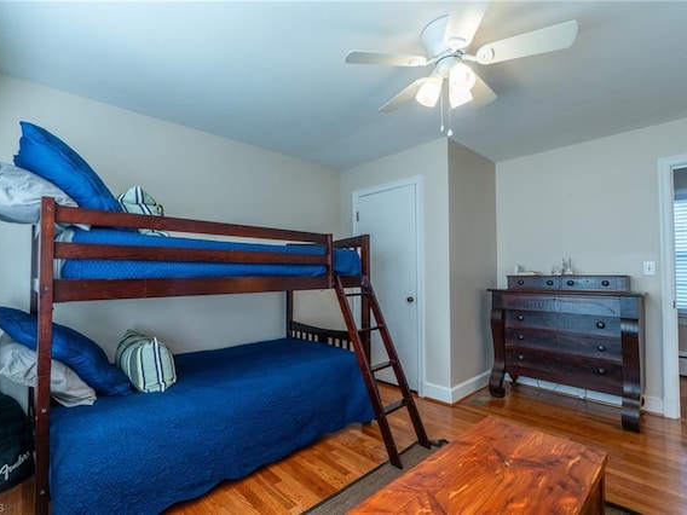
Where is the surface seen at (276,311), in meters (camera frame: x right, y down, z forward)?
(-0.65, 0.52, 3.21)

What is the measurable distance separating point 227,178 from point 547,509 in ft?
9.67

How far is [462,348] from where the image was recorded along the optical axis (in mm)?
3090

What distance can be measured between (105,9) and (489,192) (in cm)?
335

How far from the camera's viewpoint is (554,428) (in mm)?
2474

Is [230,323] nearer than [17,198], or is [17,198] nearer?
[17,198]

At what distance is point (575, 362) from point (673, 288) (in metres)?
0.95

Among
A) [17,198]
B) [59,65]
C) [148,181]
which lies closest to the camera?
[17,198]

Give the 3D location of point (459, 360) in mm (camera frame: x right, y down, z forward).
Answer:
(1047, 939, 3041)

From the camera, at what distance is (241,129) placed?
278 centimetres

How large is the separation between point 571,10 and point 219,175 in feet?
8.41

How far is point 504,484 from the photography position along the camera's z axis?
122 centimetres

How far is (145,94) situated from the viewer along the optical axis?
2.23 meters

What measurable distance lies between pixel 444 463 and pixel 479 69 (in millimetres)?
2072

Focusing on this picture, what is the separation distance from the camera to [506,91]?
2207 millimetres

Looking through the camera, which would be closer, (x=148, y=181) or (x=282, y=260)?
(x=282, y=260)

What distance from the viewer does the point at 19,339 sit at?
151 centimetres

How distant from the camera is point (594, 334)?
268 centimetres

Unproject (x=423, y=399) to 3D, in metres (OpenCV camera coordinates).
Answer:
(0.74, 1.30, 3.06)

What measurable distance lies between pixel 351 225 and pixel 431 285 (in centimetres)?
121

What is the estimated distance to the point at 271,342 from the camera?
9.75 feet

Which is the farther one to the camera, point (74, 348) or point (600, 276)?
point (600, 276)

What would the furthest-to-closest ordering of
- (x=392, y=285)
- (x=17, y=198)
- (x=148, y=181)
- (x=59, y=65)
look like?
(x=392, y=285) > (x=148, y=181) > (x=59, y=65) > (x=17, y=198)
